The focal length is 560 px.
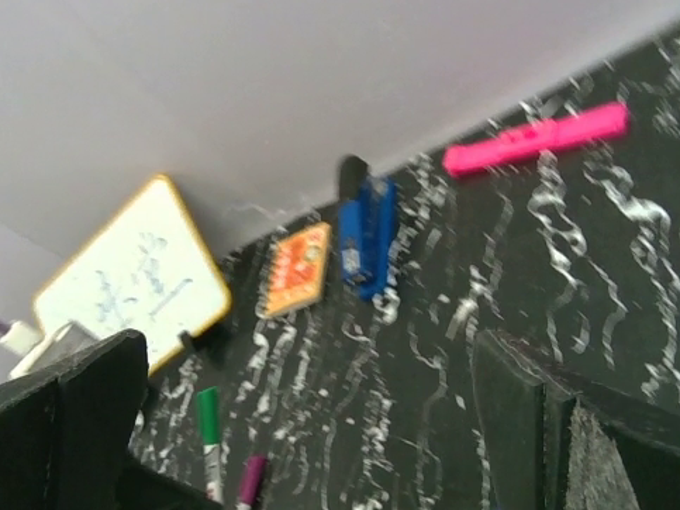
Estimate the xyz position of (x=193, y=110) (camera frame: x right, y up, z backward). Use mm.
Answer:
(-164, 161, -627)

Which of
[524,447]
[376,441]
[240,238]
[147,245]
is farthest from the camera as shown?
[240,238]

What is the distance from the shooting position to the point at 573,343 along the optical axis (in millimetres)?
354

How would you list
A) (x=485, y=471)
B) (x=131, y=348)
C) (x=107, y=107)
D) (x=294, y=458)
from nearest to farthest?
(x=131, y=348), (x=485, y=471), (x=294, y=458), (x=107, y=107)

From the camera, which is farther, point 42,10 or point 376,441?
point 42,10

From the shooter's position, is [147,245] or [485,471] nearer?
[485,471]

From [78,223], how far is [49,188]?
7.1cm

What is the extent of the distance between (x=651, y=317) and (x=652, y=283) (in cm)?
2.4

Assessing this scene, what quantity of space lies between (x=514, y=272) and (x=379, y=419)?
0.15 m

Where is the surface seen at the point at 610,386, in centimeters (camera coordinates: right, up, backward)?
(16.0, -7.8, -32.3)

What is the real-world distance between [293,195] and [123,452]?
59.1 centimetres

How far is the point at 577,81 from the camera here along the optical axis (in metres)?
0.49

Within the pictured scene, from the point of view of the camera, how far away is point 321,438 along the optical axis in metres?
0.46

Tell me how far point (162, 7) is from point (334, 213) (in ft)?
0.89

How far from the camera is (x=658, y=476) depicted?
0.212 ft

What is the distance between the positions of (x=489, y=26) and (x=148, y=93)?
0.37m

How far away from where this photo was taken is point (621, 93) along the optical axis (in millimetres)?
446

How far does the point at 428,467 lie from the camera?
0.37 m

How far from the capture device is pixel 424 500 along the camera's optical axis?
0.36m

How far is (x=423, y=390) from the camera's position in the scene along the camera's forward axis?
0.41 metres

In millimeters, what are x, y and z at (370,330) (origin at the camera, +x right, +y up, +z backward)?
(28, -67, -491)

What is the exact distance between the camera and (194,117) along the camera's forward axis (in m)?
0.64

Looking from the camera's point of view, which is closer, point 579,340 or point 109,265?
point 579,340
